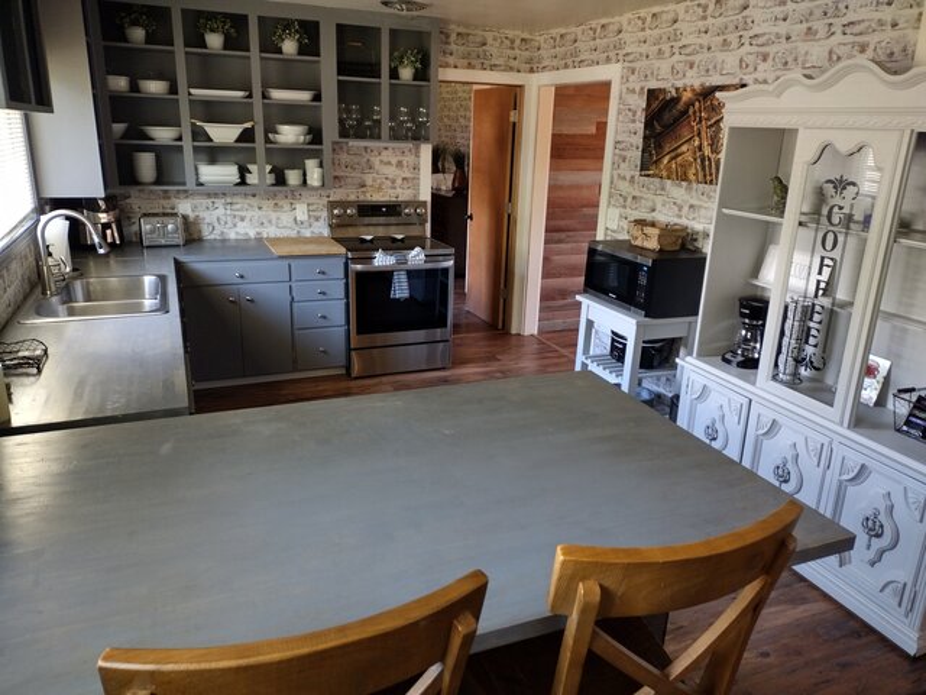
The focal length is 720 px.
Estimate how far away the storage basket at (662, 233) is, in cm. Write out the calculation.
Edges: (628, 229), (686, 237)
Actual size ≈ 33.1 cm
Size in the image = sqrt((686 - 628)^2 + (237 - 229)^2) = 59 px
Distance = focal length * actual size / size in the image = 720 * 33.1 / 59 = 403.9 cm
